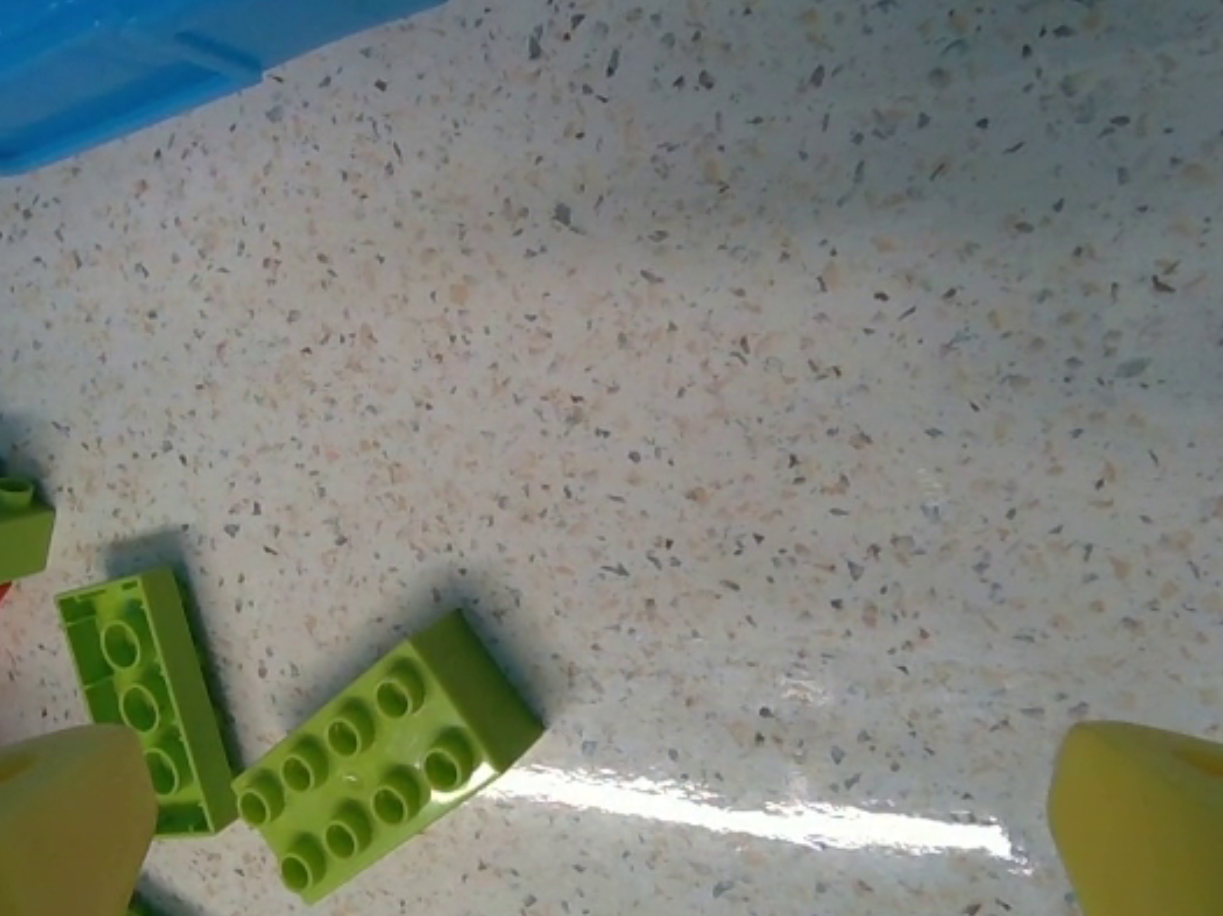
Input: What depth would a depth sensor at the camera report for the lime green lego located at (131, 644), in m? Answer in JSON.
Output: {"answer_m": 0.224}
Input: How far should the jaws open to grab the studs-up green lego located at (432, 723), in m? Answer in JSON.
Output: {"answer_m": 0.031}
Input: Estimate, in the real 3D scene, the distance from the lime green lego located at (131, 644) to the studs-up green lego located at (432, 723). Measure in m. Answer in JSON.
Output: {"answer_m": 0.095}
